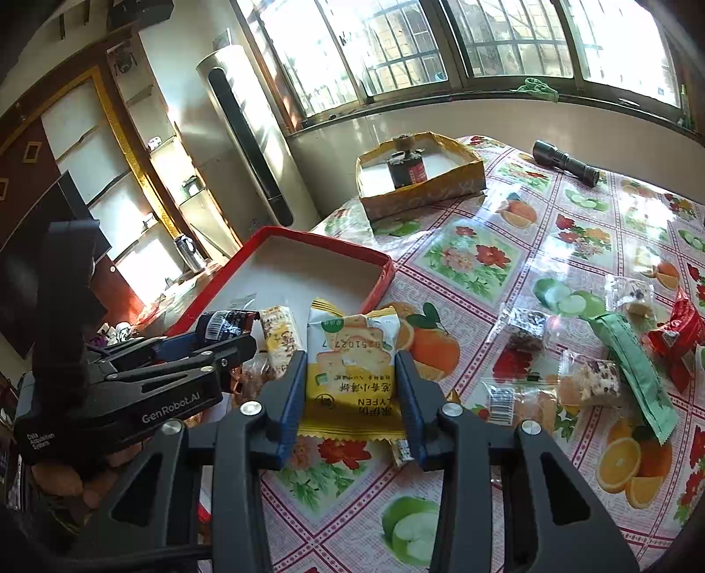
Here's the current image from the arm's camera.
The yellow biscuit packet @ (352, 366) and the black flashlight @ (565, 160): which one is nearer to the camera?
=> yellow biscuit packet
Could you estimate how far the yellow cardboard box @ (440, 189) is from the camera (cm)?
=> 33.0
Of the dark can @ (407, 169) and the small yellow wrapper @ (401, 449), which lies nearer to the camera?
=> small yellow wrapper
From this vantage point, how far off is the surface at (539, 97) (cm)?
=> 67.2
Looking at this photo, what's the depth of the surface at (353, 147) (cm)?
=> 158.3
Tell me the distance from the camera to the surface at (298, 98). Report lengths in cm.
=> 168.4
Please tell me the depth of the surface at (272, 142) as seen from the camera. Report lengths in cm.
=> 163.3
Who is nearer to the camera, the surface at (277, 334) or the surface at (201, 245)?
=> surface at (277, 334)
